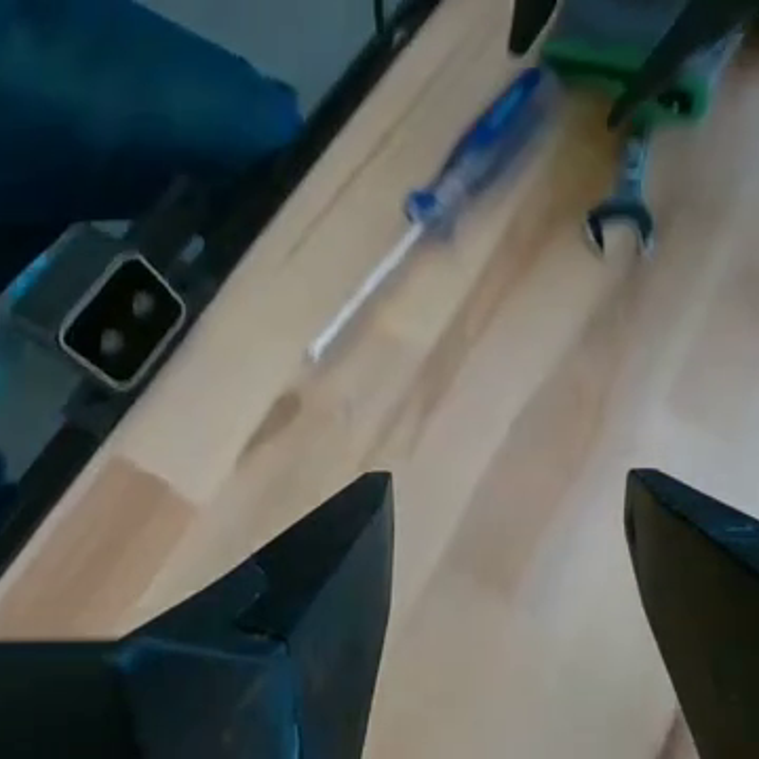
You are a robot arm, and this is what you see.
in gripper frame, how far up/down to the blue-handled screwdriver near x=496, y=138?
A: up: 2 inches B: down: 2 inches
A
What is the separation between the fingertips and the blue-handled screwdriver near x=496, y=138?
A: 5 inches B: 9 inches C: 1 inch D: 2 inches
B
